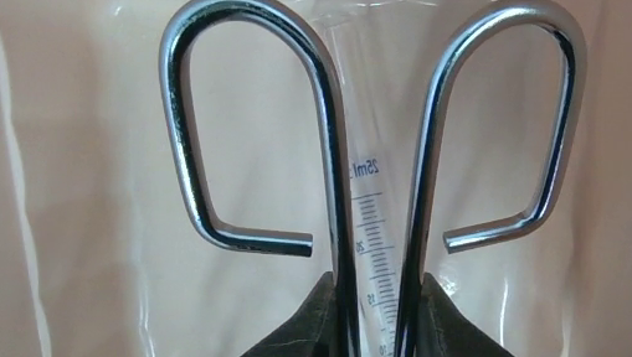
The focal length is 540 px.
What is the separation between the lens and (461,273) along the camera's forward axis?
0.194 m

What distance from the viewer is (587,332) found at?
0.184 meters

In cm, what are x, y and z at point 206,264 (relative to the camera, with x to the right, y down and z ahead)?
(-4.4, 3.6, 22.6)

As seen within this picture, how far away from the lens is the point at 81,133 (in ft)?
0.775

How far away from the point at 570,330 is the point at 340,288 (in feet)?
0.363

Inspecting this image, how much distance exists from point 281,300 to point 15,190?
128 millimetres

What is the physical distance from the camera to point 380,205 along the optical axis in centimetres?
19.1

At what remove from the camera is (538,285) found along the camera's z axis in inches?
7.33

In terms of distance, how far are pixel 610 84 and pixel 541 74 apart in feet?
0.074

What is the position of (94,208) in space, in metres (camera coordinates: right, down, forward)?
(-0.093, 0.014, 0.241)

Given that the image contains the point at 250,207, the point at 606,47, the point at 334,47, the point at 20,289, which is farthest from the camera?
the point at 20,289

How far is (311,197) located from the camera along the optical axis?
20.6 cm

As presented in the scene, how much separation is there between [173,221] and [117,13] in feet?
0.269

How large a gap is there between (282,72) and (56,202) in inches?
4.69

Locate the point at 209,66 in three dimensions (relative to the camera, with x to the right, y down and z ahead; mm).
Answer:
(-38, -41, 209)

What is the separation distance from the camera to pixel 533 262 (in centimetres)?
18.6

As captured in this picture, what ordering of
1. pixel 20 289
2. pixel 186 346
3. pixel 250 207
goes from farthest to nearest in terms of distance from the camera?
pixel 20 289
pixel 186 346
pixel 250 207

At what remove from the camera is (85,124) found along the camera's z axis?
0.772 feet

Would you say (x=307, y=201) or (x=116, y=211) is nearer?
(x=307, y=201)

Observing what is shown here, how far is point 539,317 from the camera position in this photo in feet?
0.617

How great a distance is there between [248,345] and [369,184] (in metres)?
0.090

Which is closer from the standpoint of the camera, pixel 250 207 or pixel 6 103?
pixel 250 207
